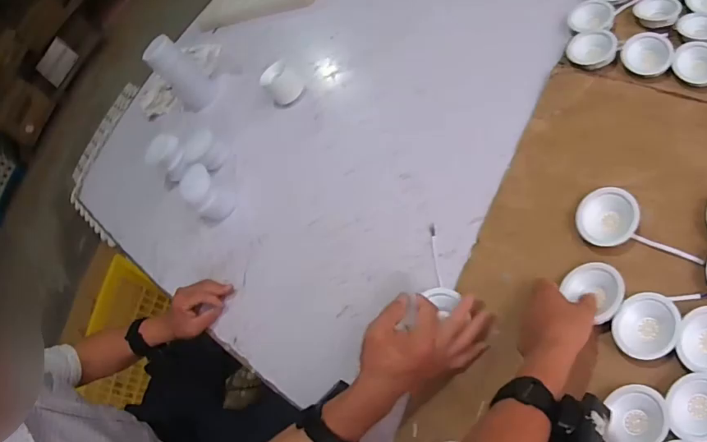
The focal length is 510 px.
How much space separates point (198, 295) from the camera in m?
0.750

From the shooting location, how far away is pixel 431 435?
53.2 cm

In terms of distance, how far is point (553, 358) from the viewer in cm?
38.6

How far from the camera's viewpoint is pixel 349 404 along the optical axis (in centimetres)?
50.0

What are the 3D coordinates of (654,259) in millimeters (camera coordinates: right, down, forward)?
(332, 37, 489)

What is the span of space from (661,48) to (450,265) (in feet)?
1.378

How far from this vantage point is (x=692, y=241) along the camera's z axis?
0.479 meters

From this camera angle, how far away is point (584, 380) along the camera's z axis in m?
0.470

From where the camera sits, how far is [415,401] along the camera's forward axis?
1.854 ft

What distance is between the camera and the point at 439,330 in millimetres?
510

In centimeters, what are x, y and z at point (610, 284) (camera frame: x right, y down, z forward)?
(27.4, 6.5, 48.8)

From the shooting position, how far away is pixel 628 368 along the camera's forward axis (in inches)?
17.87

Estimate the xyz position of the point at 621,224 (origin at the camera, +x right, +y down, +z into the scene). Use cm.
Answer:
(29.5, -0.2, 50.8)
